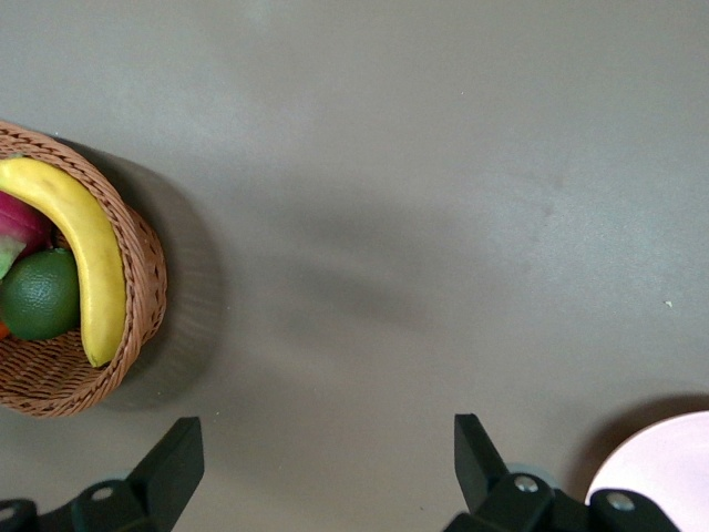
Input: What advance is still needed to bring the fingertips level with the basket at pixel [48, 377]? Answer in a sentence.
Output: The remaining forward travel before the fingers are even with the basket at pixel [48, 377] is 23.5 cm.
Input: How far forward is the banana at pixel [45, 187], measured from the fingertips along where the gripper points? Answer in a sentence.
Output: The gripper's remaining advance to be level with the banana at pixel [45, 187] is 19.5 cm.
Input: What left-right and up-down translation of the end effector aligns it with the banana at pixel [45, 187], leaving depth alone? Answer in a sentence.
Output: The alignment correction needed for the banana at pixel [45, 187] in the tool frame is 23.9 cm left and 10.3 cm up.
Input: How far do the fingertips need to slide left or right to match up with the basket at pixel [48, 377]? Answer in a sentence.
Output: The lateral offset of the basket at pixel [48, 377] from the gripper fingertips is 28.0 cm left.
